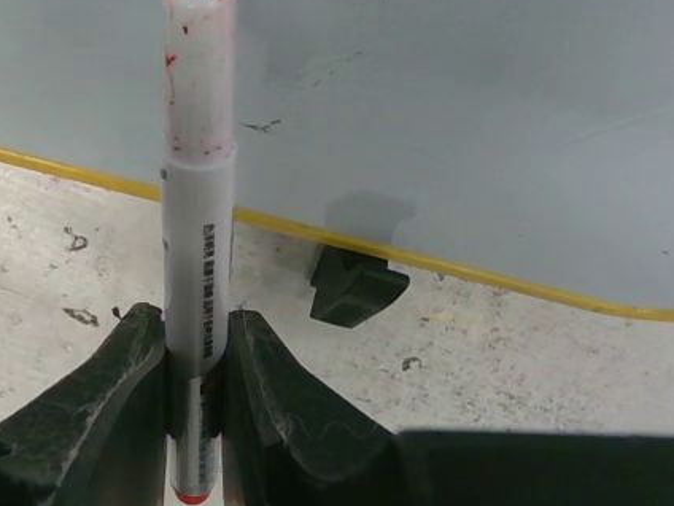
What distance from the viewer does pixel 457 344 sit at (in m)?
0.23

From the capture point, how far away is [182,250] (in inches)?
3.68

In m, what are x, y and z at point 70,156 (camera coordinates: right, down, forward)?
(-0.060, -0.022, 0.148)

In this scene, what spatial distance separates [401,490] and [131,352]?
8.0cm

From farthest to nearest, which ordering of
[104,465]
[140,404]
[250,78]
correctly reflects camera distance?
[250,78] → [140,404] → [104,465]

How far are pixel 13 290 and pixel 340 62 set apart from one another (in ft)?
0.43

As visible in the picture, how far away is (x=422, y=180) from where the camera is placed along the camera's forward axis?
0.14 meters

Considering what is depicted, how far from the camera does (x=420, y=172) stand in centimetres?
13.4

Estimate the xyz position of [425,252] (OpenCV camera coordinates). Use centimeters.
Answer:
(2.0, 0.0, 17.0)

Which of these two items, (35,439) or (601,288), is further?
(601,288)

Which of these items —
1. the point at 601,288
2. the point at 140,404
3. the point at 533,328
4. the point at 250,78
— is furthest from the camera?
the point at 533,328

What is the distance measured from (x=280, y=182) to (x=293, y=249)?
5.8cm

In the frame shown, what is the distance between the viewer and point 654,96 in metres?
0.10

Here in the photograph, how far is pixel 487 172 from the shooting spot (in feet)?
0.43

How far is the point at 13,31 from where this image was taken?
10.6 centimetres

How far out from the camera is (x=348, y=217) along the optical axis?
0.515 ft

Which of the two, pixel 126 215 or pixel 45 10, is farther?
pixel 126 215

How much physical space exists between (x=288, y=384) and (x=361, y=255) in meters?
0.08

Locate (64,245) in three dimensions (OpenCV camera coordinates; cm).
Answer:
(-7.7, -0.2, 18.7)

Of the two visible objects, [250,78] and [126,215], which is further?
[126,215]

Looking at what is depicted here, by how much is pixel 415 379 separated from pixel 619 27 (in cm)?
15.3

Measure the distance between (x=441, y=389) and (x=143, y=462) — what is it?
16.0 centimetres

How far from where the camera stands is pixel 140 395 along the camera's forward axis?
0.09 metres
